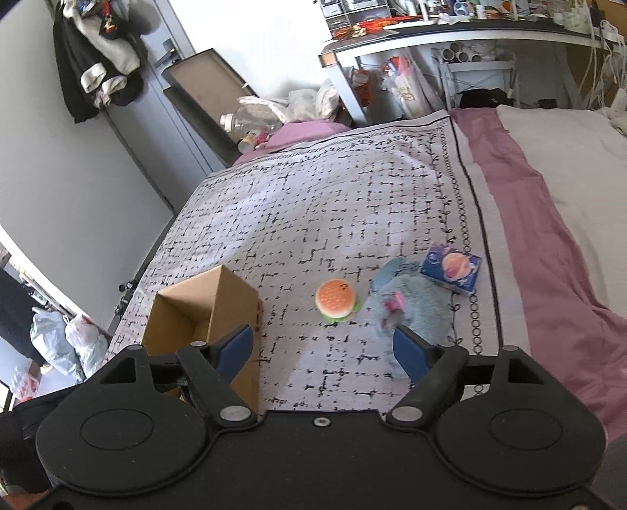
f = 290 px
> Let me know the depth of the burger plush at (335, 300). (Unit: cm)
34.8
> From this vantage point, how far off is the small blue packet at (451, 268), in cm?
33.3
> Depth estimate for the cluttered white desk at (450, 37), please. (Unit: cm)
50.3
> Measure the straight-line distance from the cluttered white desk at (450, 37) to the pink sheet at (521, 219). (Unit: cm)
50.2
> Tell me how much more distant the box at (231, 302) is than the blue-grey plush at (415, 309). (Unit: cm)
8.5
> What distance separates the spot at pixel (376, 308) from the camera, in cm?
28.3
